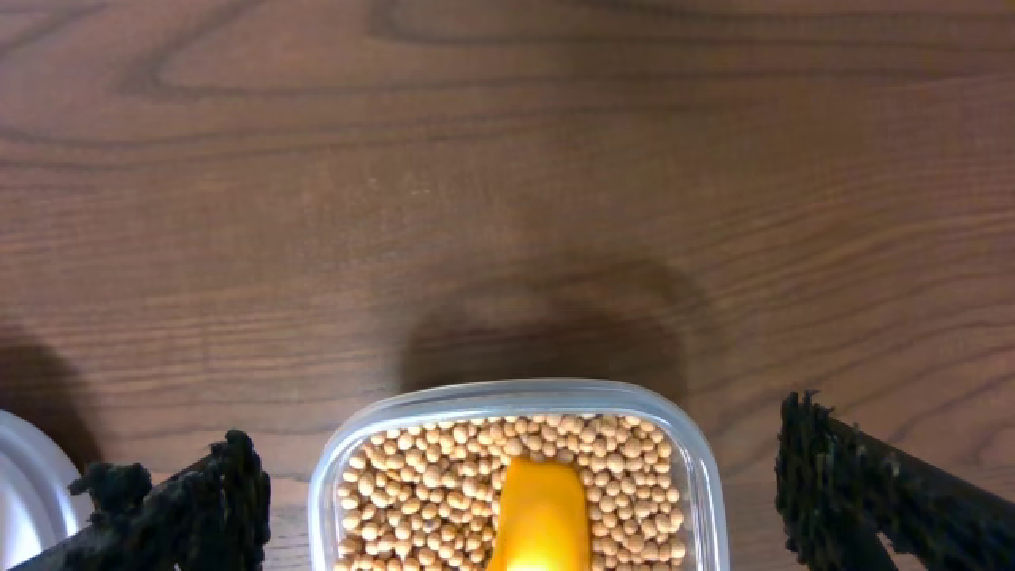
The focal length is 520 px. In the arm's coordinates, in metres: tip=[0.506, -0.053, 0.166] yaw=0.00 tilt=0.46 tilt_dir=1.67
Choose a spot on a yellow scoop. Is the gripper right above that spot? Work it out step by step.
Yellow scoop: pixel (541, 544)
Going straight down, the gripper lands at: (516, 379)
Offset right in the image: about 0.009 m
Offset up in the image: about -0.057 m
Image right, in the arm's axes = (cos(yaw), sin(yaw)) = (cos(0.00), sin(0.00)) = (1.000, 0.000)
Image up, in the arm's axes = (-sin(yaw), cos(yaw)) = (0.000, 1.000)
Move = offset right * image right + offset up * image up = 0.009 * (1.000, 0.000) + (-0.057) * (0.000, 1.000) = (0.009, -0.057) m
Goal = tip + move = (0.506, -0.053) + (0.009, -0.057) = (0.515, -0.110) m
Distance to move = sqrt(0.009^2 + (-0.057)^2) = 0.058 m
Lined up (within 0.02 m)? 0.058 >= 0.02, so no
